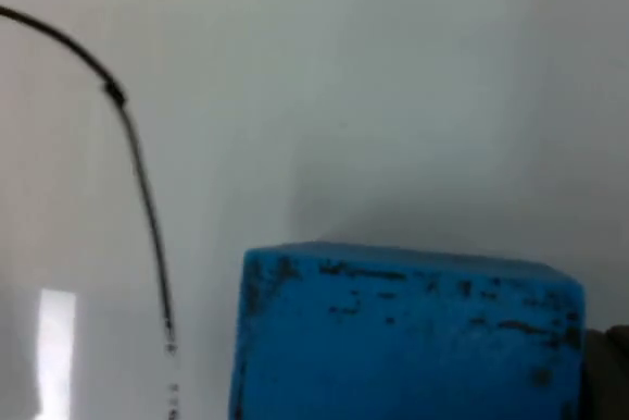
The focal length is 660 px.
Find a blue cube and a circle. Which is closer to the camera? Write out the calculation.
Blue cube: pixel (401, 342), depth: about 10.3 cm
Circle: pixel (136, 157), depth: about 16.7 cm
Depths: 10.3 < 16.7
Answer: blue cube
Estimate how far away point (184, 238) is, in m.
0.16
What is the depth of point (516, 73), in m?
0.15
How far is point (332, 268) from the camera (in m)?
0.11
